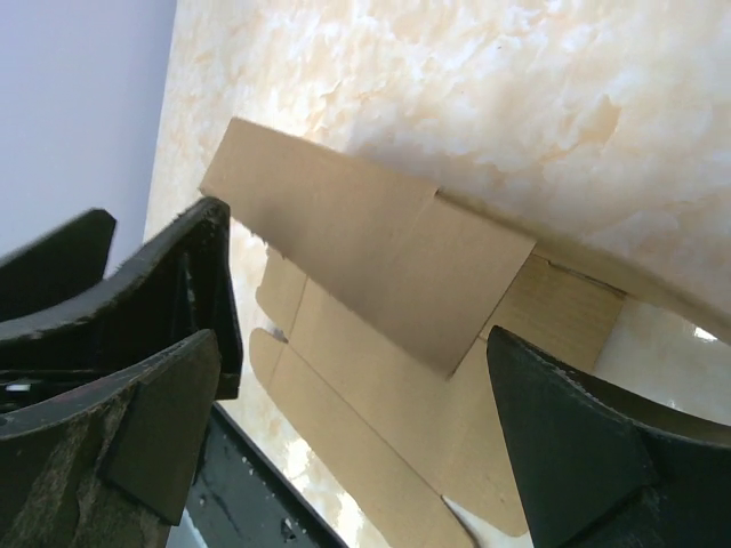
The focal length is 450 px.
Say the depth of pixel x=473, y=353. Round it.
Answer:
about 23 centimeters
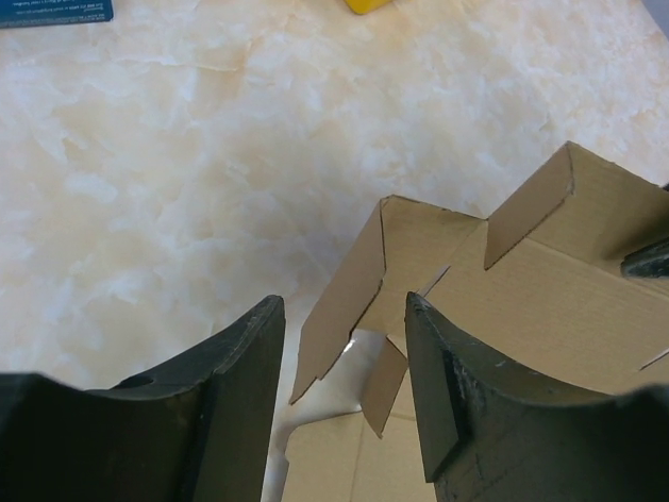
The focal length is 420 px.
Say the depth of pixel x=14, y=307. Round it.
Answer:
about 20 centimeters
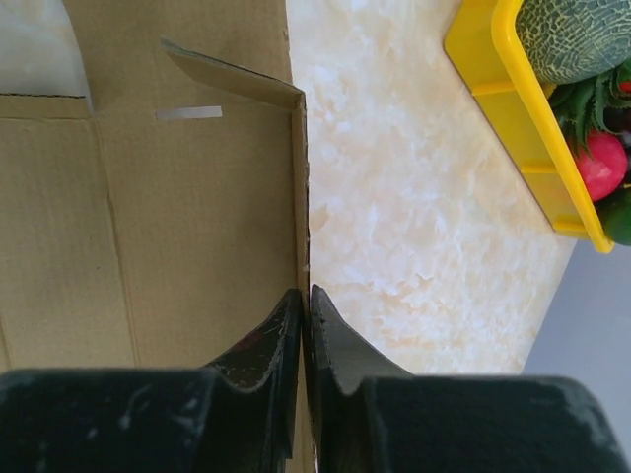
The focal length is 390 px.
Say the depth of pixel x=487, y=339. Round it.
Answer:
about 45 centimeters
